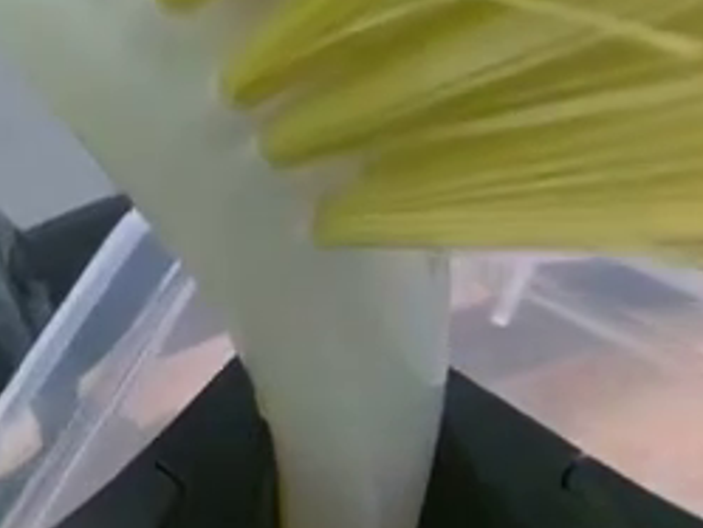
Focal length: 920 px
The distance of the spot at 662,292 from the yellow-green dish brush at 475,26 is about 221 mm.
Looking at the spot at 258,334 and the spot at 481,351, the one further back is the spot at 481,351.
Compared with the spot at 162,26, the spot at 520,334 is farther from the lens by 198 mm.
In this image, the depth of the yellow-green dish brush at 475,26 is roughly 60 mm.
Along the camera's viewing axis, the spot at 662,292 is 265 mm out.
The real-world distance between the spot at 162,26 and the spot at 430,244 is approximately 25 mm.
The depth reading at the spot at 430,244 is 66 mm.
